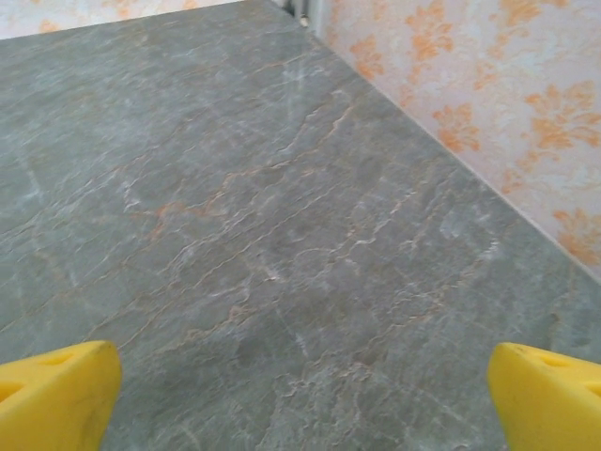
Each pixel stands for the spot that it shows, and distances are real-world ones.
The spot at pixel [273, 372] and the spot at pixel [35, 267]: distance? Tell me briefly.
Close to 5.6 in.
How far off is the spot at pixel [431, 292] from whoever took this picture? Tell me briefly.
8.1 in.
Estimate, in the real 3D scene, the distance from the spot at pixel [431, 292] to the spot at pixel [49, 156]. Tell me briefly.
approx 10.3 in
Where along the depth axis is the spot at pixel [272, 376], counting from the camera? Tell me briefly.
Estimated at 6.8 in.
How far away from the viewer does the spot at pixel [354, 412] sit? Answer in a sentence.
Its depth is about 6.5 in.
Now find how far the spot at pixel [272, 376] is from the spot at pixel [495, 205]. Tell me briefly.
7.3 in
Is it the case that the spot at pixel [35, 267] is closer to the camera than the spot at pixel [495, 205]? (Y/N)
Y
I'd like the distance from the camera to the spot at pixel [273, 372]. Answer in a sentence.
It's about 6.8 in away.
